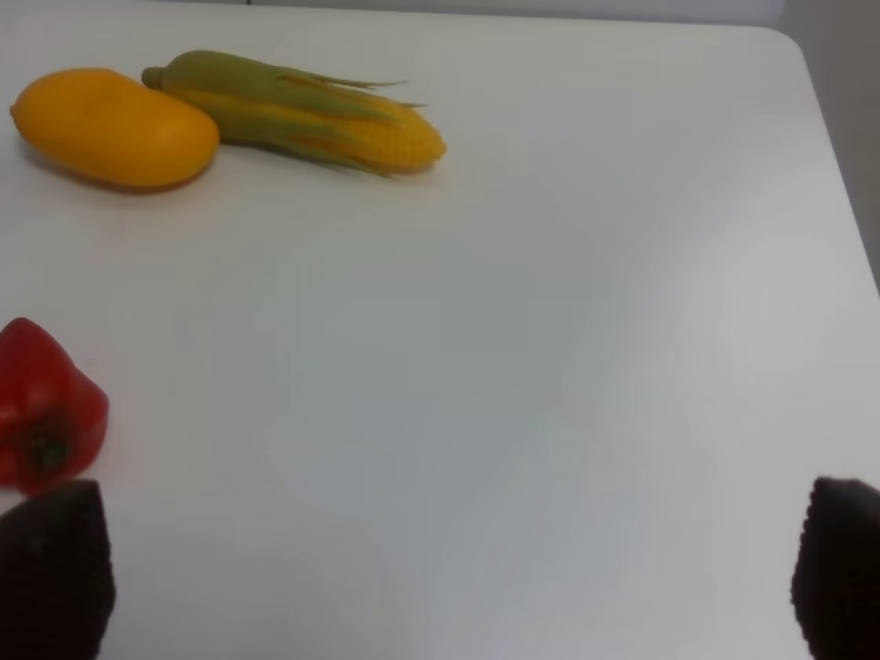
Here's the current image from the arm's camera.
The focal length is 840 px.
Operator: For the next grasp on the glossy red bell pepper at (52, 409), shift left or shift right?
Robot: Left.
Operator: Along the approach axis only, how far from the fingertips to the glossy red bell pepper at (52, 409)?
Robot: Approximately 0.214 m.
